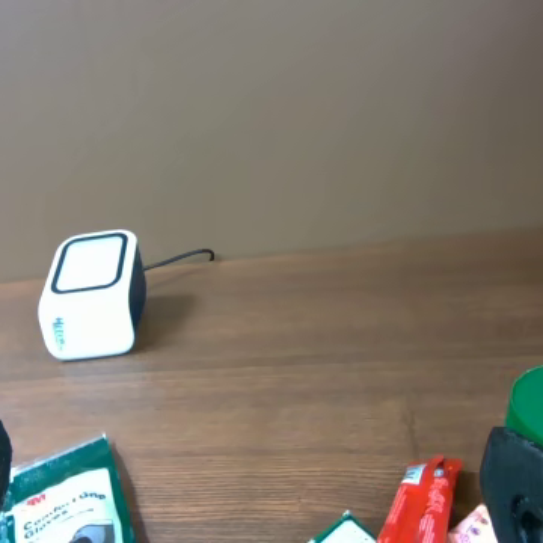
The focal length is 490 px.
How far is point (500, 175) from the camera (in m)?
0.57
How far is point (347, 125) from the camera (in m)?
0.56
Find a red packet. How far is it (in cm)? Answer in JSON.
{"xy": [423, 518], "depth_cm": 24.6}
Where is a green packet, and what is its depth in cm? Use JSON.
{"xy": [64, 504], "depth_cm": 29.2}
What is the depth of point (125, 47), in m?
0.54
